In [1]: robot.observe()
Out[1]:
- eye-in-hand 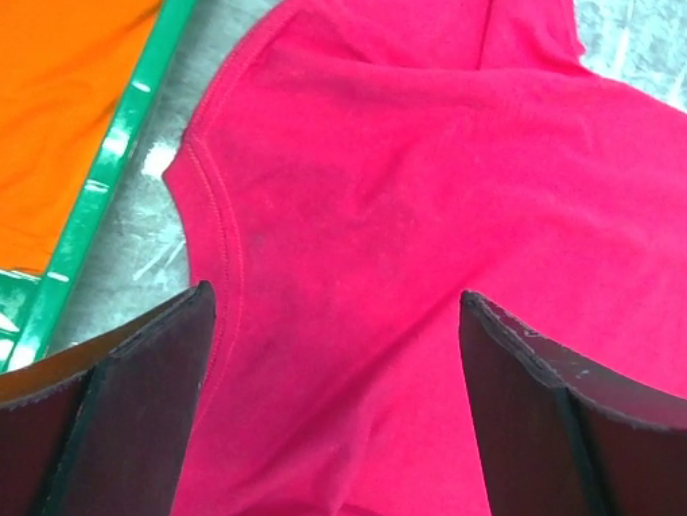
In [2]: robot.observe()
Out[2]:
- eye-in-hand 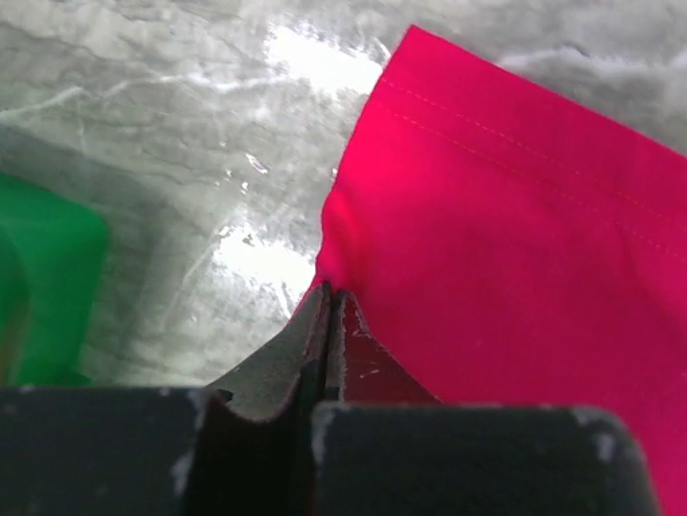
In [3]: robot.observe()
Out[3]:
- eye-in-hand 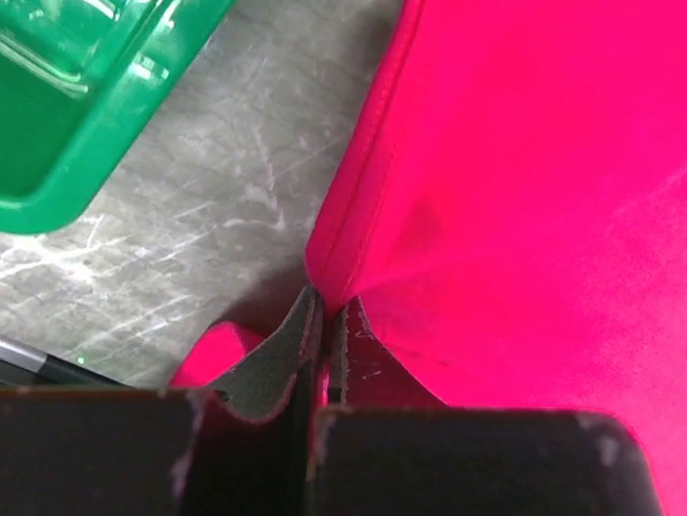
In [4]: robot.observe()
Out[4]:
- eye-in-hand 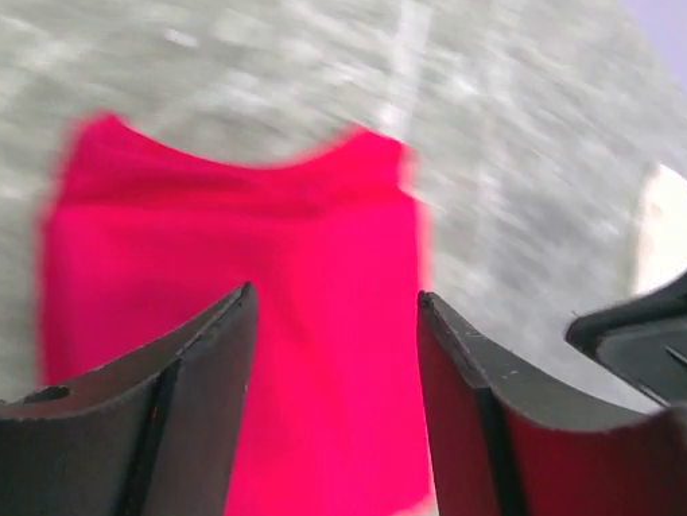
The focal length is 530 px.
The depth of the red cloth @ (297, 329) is 28 cm.
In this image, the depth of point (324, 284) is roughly 29 cm.
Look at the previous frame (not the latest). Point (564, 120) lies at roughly 18 cm from the camera.
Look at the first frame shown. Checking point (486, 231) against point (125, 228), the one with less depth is point (125, 228).
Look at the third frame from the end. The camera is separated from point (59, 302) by 15 cm.
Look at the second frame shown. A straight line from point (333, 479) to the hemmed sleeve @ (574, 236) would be 12 cm long.
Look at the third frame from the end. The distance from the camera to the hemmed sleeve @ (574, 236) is 14 cm.
